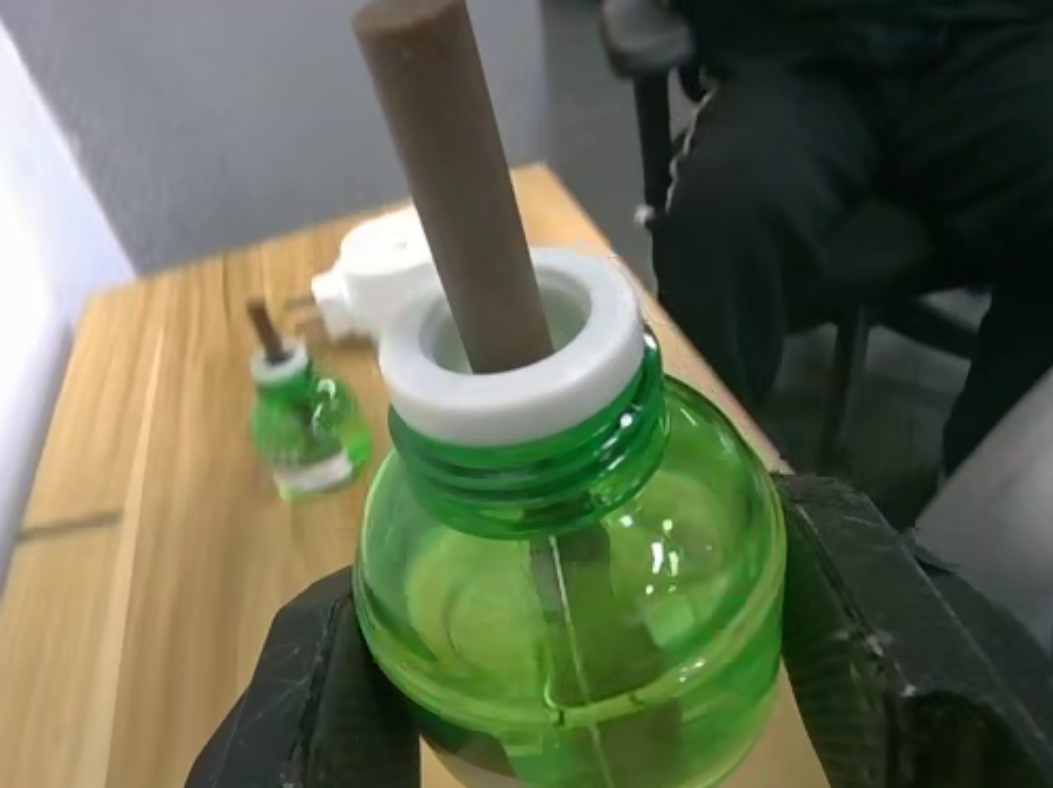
How broad is the green liquid bottle at 312,439?
a) 0.083 metres b) 0.009 metres c) 0.019 metres d) 0.040 metres
d)
